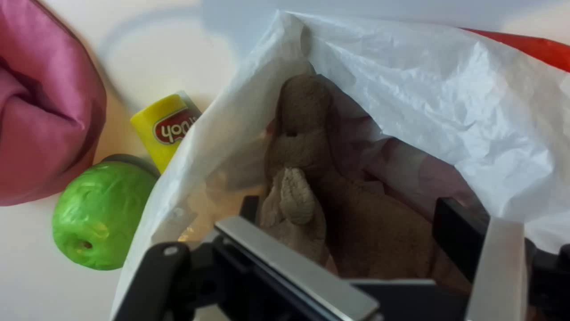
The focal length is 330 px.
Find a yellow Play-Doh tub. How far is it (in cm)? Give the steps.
Position in the image: (162, 129)
Endpoints: (144, 145), (200, 112)
Size in pixels = sqrt((200 - 144)^2 + (145 - 112)^2) = 65 px
Actual size: about 4.5 cm
Distance = focal length * actual size / size in pixels = 330 * 4.5 / 65 = 22.8 cm
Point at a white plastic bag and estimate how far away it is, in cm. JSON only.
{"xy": [423, 80], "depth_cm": 16.5}
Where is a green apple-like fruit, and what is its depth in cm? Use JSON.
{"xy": [104, 214], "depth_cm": 22.6}
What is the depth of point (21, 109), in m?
0.224
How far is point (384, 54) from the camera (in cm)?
17.2
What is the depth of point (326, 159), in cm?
17.3
